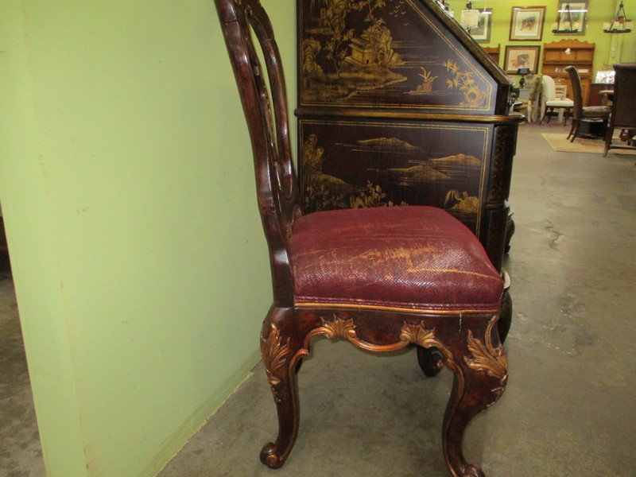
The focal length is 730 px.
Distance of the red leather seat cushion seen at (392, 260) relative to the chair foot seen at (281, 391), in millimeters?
~415 mm
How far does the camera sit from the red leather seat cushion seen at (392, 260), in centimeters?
~170.4 cm
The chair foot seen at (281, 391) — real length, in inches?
~13.7 in
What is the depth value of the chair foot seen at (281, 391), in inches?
~69.5 in
